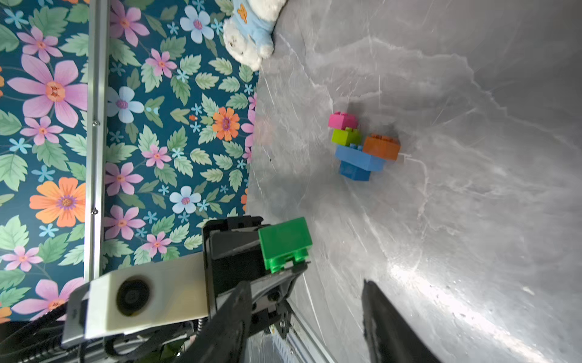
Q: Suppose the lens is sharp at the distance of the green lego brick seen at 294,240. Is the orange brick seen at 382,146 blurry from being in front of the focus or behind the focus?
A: behind the focus
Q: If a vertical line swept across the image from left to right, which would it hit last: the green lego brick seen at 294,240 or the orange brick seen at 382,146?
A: the orange brick
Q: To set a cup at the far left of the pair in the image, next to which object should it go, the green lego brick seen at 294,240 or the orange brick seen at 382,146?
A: the green lego brick
